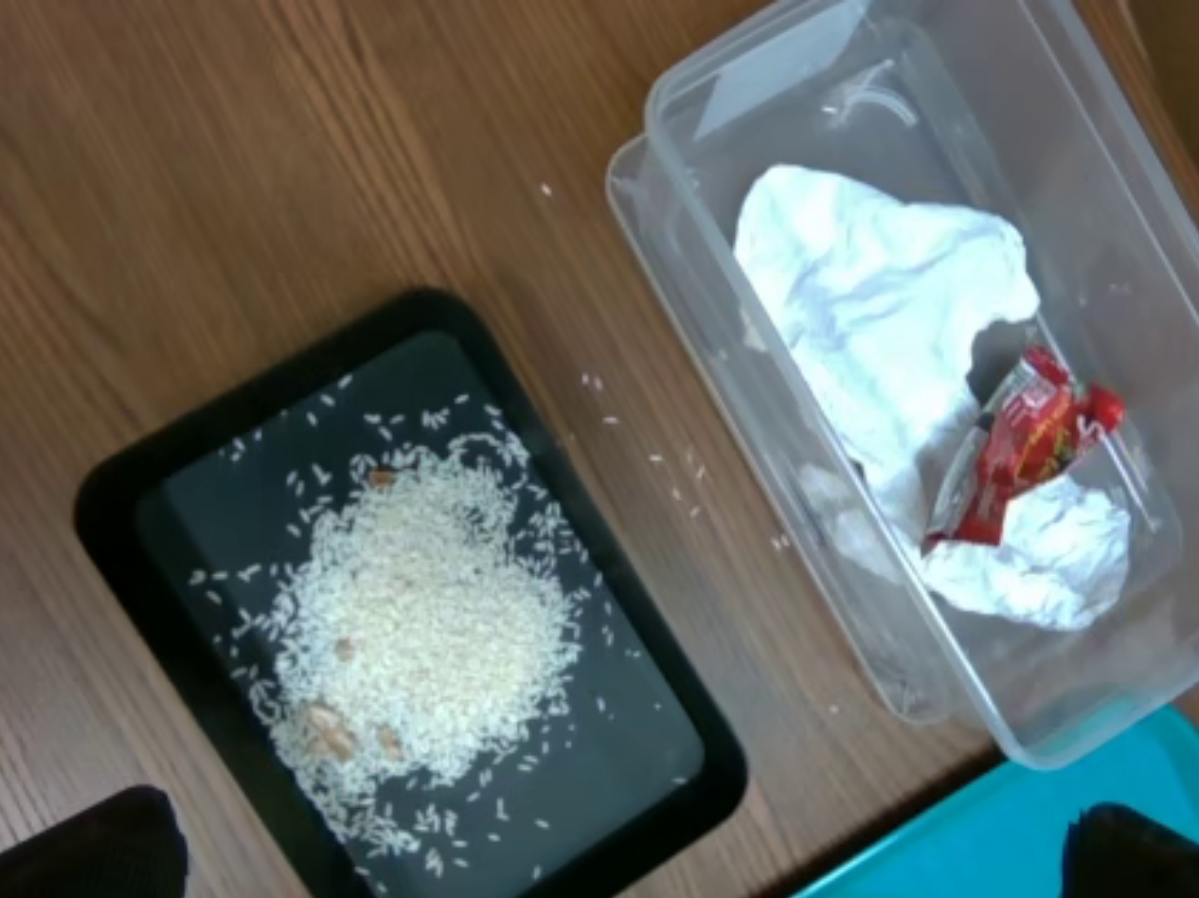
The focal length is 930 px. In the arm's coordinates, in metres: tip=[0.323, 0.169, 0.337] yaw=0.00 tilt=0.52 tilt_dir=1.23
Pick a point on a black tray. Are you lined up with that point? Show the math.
Black tray: at (186, 507)
Going straight down, the gripper lands at: (485, 611)
Error right in the image ≈ -0.133 m
Error up in the image ≈ 0.046 m
Image right, in the arm's axes = (cos(yaw), sin(yaw)) = (cos(0.00), sin(0.00)) = (1.000, 0.000)
Image up, in the arm's axes = (-sin(yaw), cos(yaw)) = (0.000, 1.000)
Move = error right × image right + error up × image up = -0.133 × (1.000, 0.000) + 0.046 × (0.000, 1.000) = (-0.133, 0.046) m
New position = tip + move = (0.323, 0.169) + (-0.133, 0.046) = (0.190, 0.215) m
Length of the move = √((-0.133)² + 0.046²) = 0.141 m
Lined up (within 0.02 m)? 0.141 ≥ 0.02, so no
